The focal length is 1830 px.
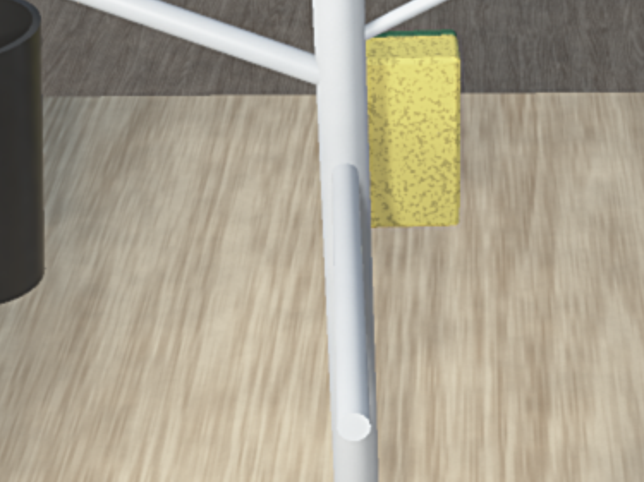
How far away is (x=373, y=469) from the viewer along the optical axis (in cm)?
76.3

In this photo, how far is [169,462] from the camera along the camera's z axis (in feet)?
3.70

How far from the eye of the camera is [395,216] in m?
0.87

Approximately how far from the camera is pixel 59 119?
1.56 metres

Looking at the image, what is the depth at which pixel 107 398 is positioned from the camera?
3.901 feet
